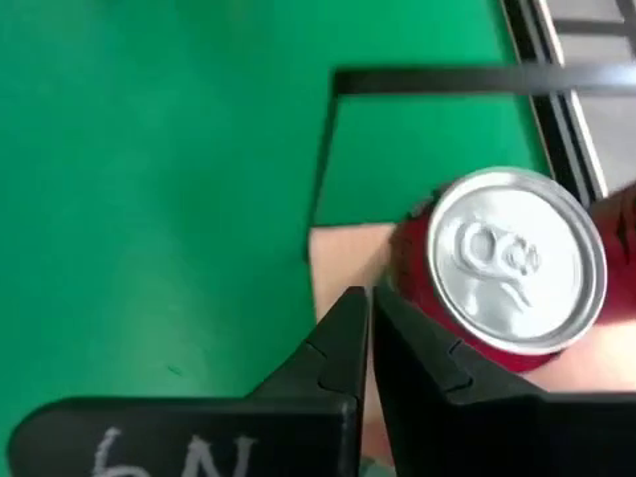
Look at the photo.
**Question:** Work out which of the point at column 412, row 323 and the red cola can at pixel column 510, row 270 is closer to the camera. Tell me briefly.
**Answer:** The point at column 412, row 323, by the look of it.

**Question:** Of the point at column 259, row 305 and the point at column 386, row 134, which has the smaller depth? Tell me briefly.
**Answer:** That's the point at column 259, row 305.

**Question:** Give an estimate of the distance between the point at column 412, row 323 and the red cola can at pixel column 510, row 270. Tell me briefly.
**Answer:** roughly 5.2 centimeters

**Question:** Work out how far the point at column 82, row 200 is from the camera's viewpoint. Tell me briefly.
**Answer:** Somewhere near 29.0 centimeters.

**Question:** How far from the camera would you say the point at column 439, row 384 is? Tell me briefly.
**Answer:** The camera is 6.0 centimeters from the point at column 439, row 384.

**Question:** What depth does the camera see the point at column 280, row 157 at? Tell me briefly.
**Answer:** Estimated at 31.2 centimeters.

